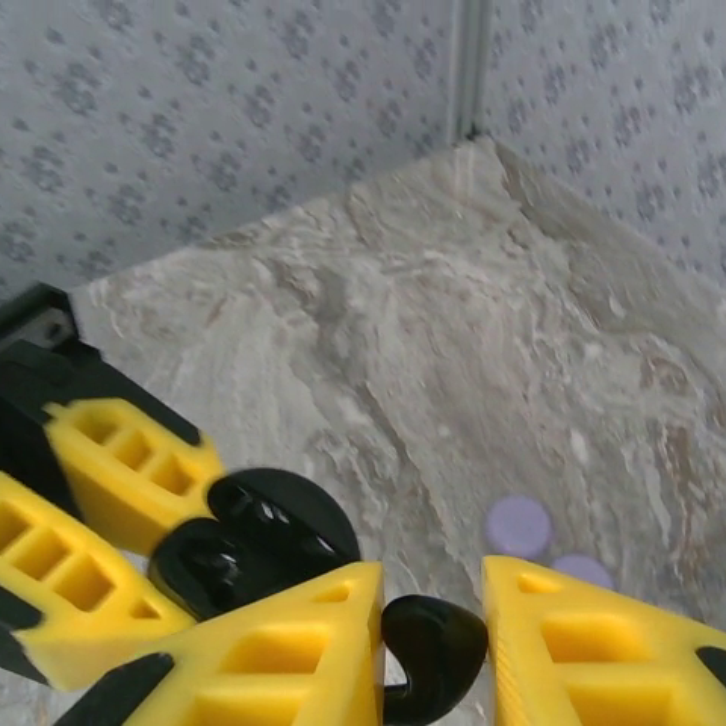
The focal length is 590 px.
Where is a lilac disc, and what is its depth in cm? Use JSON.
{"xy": [518, 521], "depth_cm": 43.3}
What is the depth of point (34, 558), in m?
0.136
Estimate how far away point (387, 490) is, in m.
0.467
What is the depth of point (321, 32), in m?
0.660
